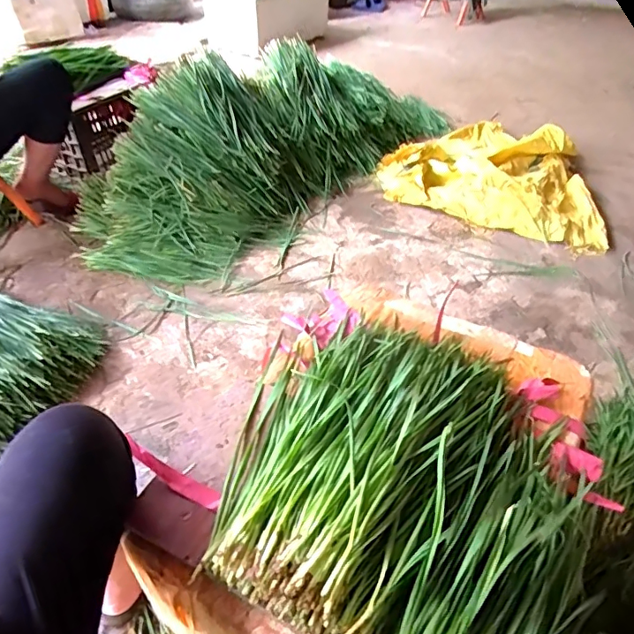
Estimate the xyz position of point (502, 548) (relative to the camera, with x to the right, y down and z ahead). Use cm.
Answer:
(17.8, 22.2, 47.1)

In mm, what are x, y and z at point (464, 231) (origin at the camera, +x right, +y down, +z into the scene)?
(469, -272, 1572)

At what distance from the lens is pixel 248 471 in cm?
58.9

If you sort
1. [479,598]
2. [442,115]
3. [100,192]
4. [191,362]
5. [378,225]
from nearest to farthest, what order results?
[479,598], [191,362], [100,192], [378,225], [442,115]

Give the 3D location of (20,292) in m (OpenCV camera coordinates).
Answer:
(-0.778, -0.064, 1.295)

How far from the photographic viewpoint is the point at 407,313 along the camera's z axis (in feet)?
2.810

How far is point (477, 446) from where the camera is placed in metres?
0.589

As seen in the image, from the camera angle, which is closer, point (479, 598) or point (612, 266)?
point (479, 598)

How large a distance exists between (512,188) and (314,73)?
0.834m

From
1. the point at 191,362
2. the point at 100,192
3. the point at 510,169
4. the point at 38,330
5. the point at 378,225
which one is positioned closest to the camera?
the point at 38,330

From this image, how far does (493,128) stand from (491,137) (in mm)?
79

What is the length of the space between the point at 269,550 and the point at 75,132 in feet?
4.797

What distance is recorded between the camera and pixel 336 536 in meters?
0.448

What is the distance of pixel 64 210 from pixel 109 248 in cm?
24.2

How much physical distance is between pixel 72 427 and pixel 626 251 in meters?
1.586

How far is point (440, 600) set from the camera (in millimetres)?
435

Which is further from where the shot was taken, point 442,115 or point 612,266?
point 442,115

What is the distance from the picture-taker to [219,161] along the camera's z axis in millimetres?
1482

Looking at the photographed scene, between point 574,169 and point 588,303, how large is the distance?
0.732 m

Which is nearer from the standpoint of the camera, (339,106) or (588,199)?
(588,199)

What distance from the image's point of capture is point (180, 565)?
53.7 centimetres

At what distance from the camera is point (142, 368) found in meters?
1.149

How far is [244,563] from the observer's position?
0.455 m
